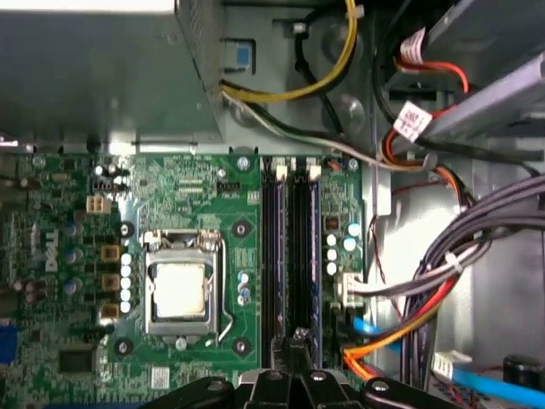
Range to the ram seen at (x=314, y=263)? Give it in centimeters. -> About 21.6 cm.
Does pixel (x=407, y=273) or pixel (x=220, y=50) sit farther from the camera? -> Pixel (x=407, y=273).
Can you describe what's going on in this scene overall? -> This is a look inside an opened computer case, with a green circuit board on the left and bundles of colourful cables on the right. A square processor sits in a metal frame, with tall memory slots beside it. A black gripper reaches in from the bottom edge.
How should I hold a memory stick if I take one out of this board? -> By its edges, avoiding the contacts.
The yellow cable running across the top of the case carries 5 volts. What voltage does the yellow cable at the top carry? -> 5 volts
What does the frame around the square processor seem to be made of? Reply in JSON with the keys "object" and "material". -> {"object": "processor frame", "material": "metal"}
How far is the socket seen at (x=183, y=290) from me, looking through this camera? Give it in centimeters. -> About 22.2 cm.
